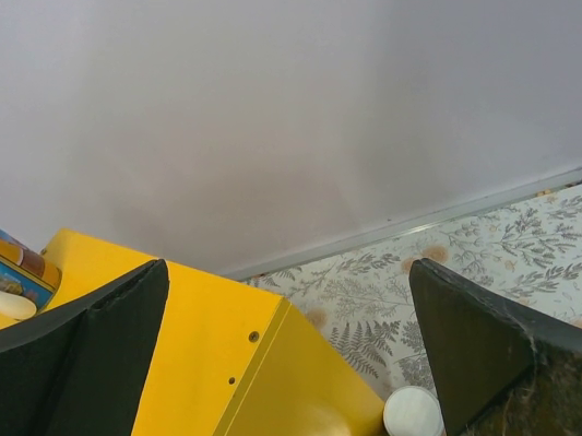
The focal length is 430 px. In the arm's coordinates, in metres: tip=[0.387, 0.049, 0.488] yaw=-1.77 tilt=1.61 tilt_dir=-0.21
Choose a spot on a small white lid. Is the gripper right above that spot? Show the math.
Small white lid: at (413, 421)
Going straight down, the gripper lands: below the picture
Gap right in the picture ≈ -0.040 m
Gap up in the picture ≈ 0.062 m
Picture right, in the arm's axes = (cos(yaw), sin(yaw)) = (cos(-1.77), sin(-1.77)) = (-0.198, -0.980)
Picture up, in the arm's axes = (-sin(yaw), cos(yaw)) = (0.980, -0.198)
Move = gap right × picture right + gap up × picture up = -0.040 × (-0.198, -0.980) + 0.062 × (0.980, -0.198) = (0.069, 0.027) m
Target = tip + move = (0.387, 0.049) + (0.069, 0.027) = (0.456, 0.076) m
Distance to move = √(0.069² + 0.027²) = 0.074 m
Lined up (within 0.02 m)? 0.074 ≥ 0.02, so no
